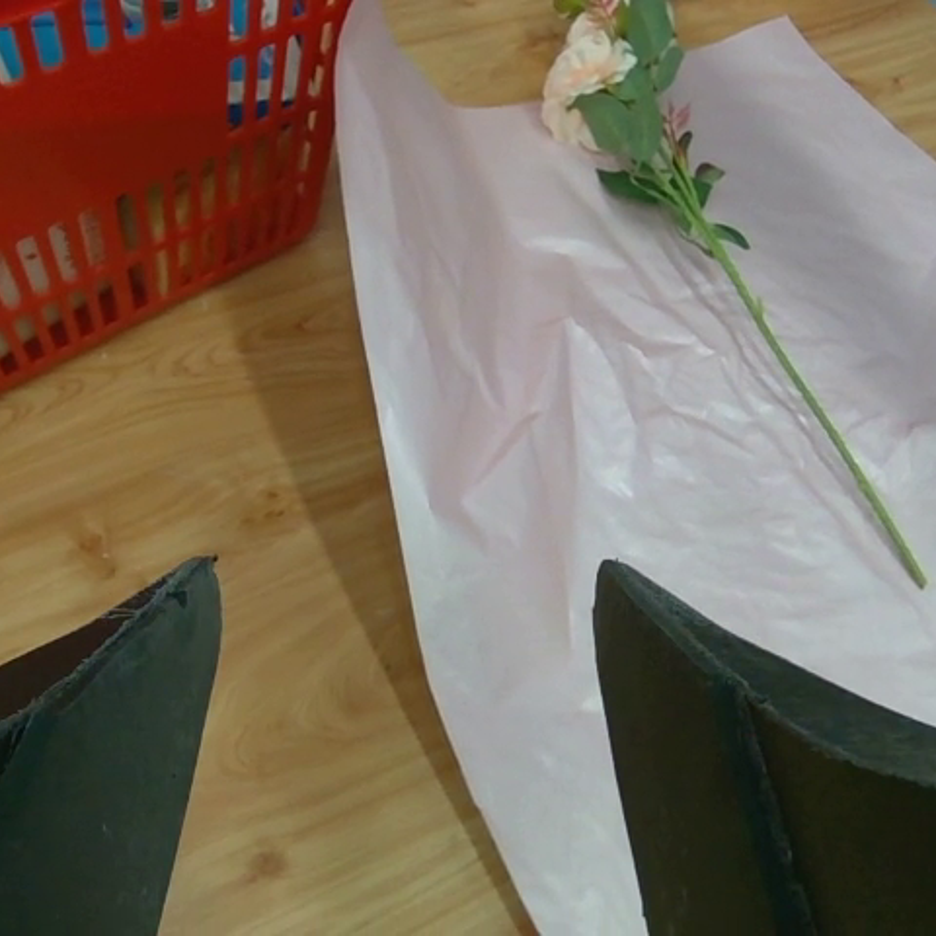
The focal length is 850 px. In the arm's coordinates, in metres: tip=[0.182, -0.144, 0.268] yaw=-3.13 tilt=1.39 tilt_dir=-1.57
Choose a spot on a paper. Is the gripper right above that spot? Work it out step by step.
Paper: pixel (601, 437)
Going straight down, the gripper lands at: (354, 790)
Gap right in the picture ~ 0.129 m
Gap up in the picture ~ 0.187 m
Picture right, in the arm's axes = (cos(yaw), sin(yaw)) = (cos(-3.13), sin(-3.13)) = (-1.000, -0.012)
Picture up, in the arm's axes = (-sin(yaw), cos(yaw)) = (0.012, -1.000)
Move = gap right * picture right + gap up * picture up = 0.129 * (-1.000, -0.012) + 0.187 * (0.012, -1.000) = (-0.127, -0.189) m
New position = tip + move = (0.182, -0.144) + (-0.127, -0.189) = (0.055, -0.333) m
Distance to move = sqrt((-0.127)**2 + (-0.189)**2) = 0.228 m
Lined up (within 0.02 m)? 0.228 >= 0.02, so no
